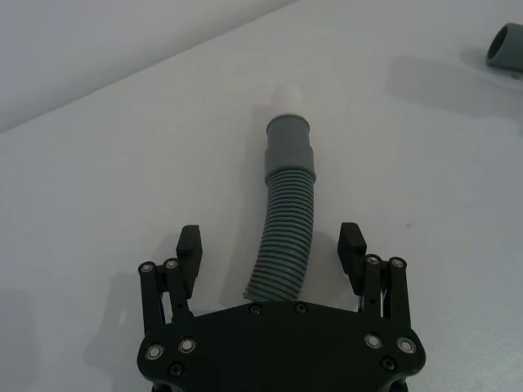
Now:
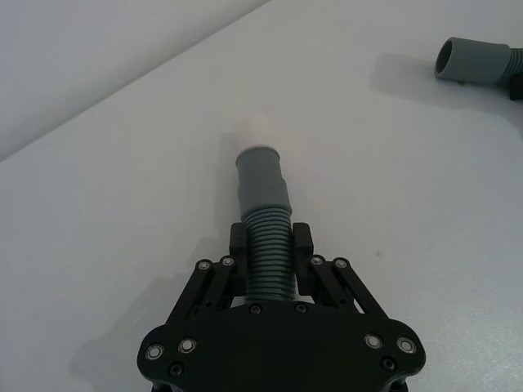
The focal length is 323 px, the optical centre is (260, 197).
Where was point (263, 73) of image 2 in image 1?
[312, 60]
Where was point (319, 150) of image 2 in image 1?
[356, 132]
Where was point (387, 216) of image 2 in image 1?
[417, 200]
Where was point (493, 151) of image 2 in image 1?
out of view
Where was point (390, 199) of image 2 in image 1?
[421, 185]
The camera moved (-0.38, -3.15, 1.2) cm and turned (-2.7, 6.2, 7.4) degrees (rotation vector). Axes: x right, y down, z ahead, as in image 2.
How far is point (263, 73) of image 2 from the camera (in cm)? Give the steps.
Same point in image 1: (312, 60)
Lens distortion: small
Without the rotation = (312, 60) rotated by (2.7, -6.2, -7.4) degrees = (258, 40)
Disparity in y = 40 - 73 = -33 px
Pixels from centre = 40 - 197 = -157 px
Depth = (focal length · move down - pixels from centre · move ahead) / disparity = (323 · (-3.15) - (-157) · 1.2) / (-33) = (-1017.45 - (-188.4)) / (-33) = -829.05 / (-33) = 25.1 cm
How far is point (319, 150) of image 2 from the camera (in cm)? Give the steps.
Same point in image 1: (356, 132)
Lens distortion: small
Without the rotation = (356, 132) rotated by (2.7, -6.2, -7.4) degrees = (310, 108)
Disparity in y = 108 - 150 = -42 px
Pixels from centre = 108 - 197 = -89 px
Depth = (focal length · move down - pixels from centre · move ahead) / disparity = (323 · (-3.15) - (-89) · 1.2) / (-42) = (-1017.45 - (-106.8)) / (-42) = -910.65 / (-42) = 21.7 cm
